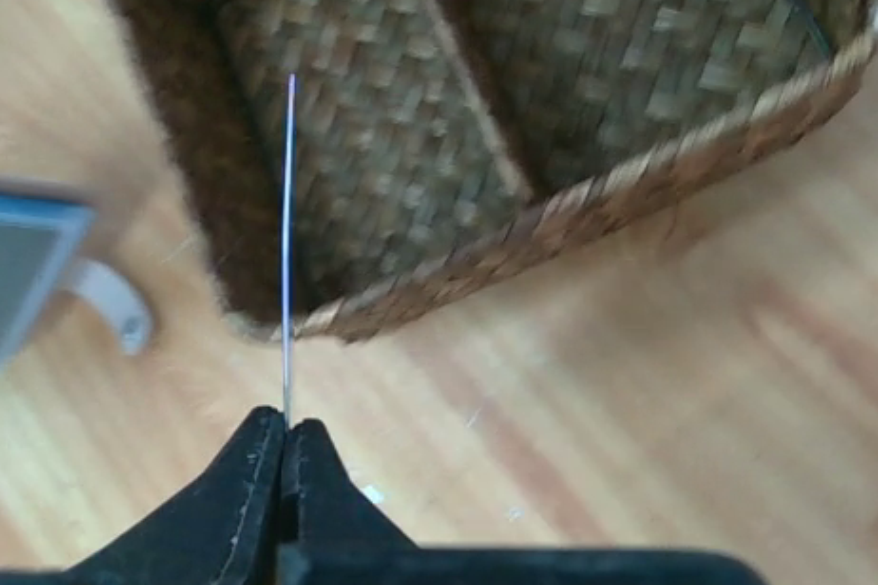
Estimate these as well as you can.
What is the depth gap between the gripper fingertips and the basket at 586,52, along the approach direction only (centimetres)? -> 16.9
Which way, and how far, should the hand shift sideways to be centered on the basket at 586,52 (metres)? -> 0.096 right
